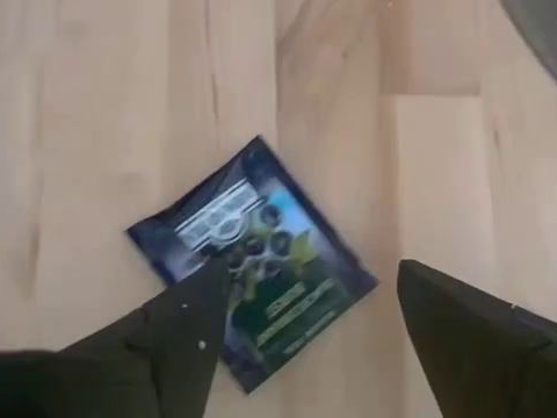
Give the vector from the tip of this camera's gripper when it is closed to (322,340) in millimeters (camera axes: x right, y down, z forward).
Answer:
(6, 33, 41)

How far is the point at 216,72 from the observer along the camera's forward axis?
0.163m

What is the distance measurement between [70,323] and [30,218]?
0.144 feet

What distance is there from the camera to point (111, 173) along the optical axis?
154 mm

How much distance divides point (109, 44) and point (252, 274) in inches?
4.52

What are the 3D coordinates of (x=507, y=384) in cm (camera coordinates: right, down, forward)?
(3.9, 3.0, 6.3)

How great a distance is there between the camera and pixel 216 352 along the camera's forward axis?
93mm

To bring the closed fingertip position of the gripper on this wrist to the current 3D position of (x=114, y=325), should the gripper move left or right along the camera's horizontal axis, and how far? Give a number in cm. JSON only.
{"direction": "left", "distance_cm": 4.0}

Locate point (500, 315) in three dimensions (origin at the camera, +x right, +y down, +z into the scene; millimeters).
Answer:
(43, 21, 72)

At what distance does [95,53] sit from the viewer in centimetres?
16.1

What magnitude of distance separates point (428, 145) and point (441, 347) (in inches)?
4.17

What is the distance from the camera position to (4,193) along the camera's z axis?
0.149m

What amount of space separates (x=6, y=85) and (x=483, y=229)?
0.210 m

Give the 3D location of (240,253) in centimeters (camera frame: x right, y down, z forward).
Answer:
(-1.5, 1.8, 15.0)

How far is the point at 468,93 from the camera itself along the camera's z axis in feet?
0.562

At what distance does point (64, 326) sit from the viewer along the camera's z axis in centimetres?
14.4

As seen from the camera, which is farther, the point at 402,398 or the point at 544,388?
the point at 402,398

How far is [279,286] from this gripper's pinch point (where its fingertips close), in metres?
0.043

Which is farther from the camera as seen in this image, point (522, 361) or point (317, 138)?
point (317, 138)

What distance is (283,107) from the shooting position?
0.536ft

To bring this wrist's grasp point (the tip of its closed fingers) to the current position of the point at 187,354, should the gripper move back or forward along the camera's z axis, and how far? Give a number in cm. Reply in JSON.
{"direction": "back", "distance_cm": 3.8}

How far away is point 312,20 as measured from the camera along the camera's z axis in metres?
0.171

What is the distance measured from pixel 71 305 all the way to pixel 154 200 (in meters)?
0.051

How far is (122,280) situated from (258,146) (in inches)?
2.98
